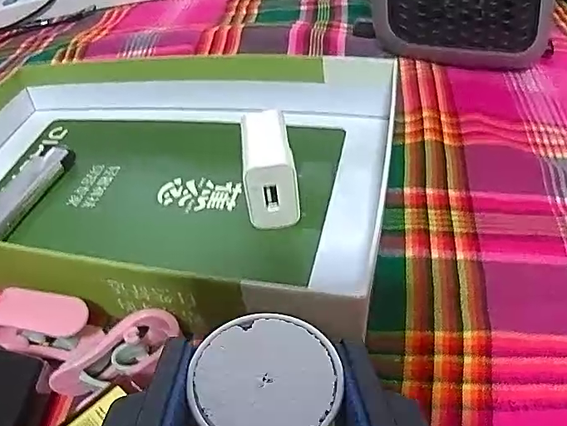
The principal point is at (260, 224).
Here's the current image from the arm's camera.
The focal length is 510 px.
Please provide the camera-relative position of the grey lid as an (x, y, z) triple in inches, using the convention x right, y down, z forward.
(0.1, 1.4, 4.1)
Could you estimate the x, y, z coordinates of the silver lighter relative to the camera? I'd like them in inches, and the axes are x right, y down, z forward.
(-4.8, -0.7, 9.6)
